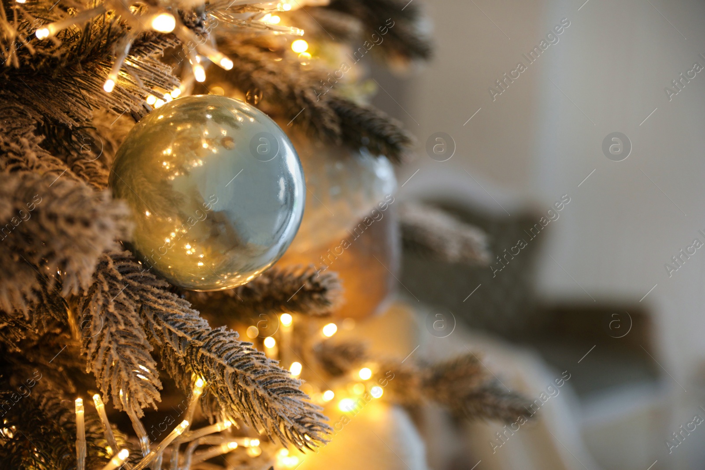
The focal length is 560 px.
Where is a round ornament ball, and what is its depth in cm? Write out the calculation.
Pixel: (209, 191)
Endpoints: (173, 101), (246, 281)
Apparent size = sqrt((246 - 173)^2 + (281 - 101)^2) = 194 px
True size: about 7.9 cm
Distance = focal length * true size / apparent size = 560 * 7.9 / 194 = 22.8 cm
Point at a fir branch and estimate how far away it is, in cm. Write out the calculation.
Pixel: (221, 361)
Endpoints: (103, 264), (319, 444)
Apparent size = sqrt((319 - 103)^2 + (444 - 264)^2) = 281 px
True size: about 11.5 cm
Distance = focal length * true size / apparent size = 560 * 11.5 / 281 = 22.9 cm
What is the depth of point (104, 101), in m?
0.24
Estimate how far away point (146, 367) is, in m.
0.22
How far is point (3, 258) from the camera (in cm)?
18.3
